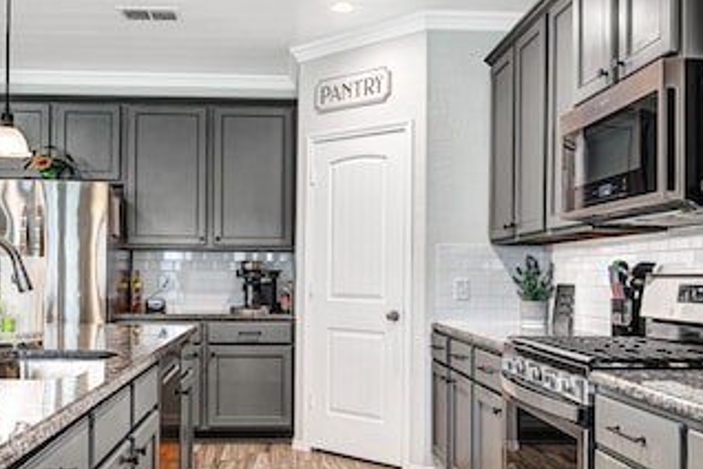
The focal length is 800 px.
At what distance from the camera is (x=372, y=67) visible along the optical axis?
5.03m

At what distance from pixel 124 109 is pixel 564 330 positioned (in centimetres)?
358

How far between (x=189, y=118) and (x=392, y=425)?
275cm

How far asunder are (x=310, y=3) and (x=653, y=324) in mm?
2622

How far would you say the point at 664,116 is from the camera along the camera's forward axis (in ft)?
7.84

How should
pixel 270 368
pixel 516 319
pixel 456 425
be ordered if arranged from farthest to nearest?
1. pixel 270 368
2. pixel 516 319
3. pixel 456 425

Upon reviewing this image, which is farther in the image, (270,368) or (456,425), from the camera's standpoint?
(270,368)

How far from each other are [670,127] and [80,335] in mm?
2487

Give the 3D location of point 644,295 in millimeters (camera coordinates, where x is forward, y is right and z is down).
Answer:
(3097, 1104, 236)

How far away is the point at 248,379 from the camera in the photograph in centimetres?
551

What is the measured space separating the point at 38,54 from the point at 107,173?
925 millimetres

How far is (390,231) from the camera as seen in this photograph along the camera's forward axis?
15.8 ft

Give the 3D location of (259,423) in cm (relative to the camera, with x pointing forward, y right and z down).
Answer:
(548, -64, 132)

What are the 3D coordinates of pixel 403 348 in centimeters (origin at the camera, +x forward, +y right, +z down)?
(467, 30, 67)

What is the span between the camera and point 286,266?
6.17 m

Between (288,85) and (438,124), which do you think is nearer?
(438,124)

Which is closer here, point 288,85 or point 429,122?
point 429,122

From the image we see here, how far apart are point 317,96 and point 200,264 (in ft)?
5.49

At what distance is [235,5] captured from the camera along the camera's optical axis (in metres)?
4.62

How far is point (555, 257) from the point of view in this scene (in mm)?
4557

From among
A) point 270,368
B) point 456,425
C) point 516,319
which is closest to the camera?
point 456,425

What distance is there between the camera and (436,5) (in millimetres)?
4661

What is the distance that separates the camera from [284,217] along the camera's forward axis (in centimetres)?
593
